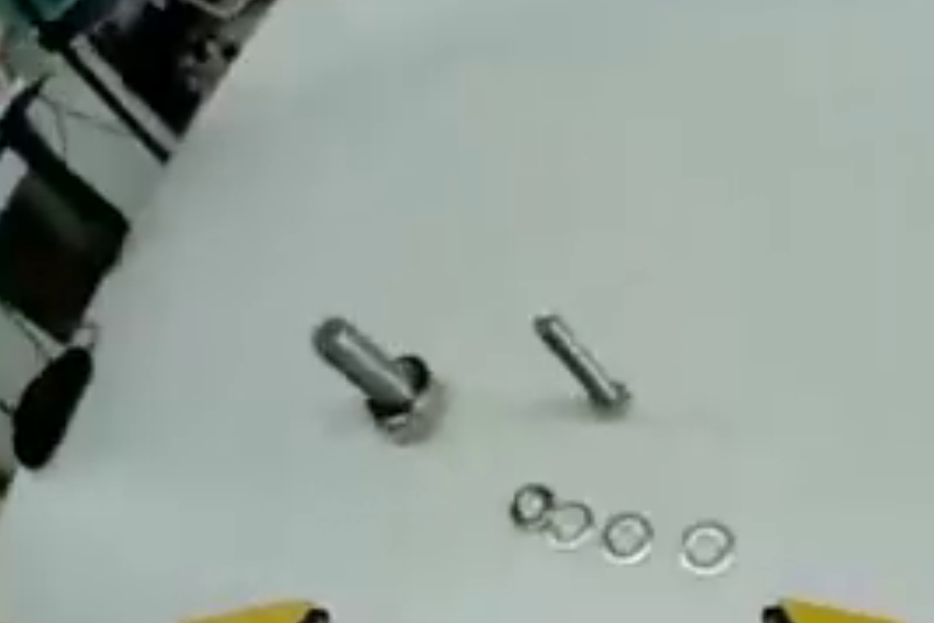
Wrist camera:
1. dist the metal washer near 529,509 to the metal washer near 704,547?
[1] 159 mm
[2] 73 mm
2
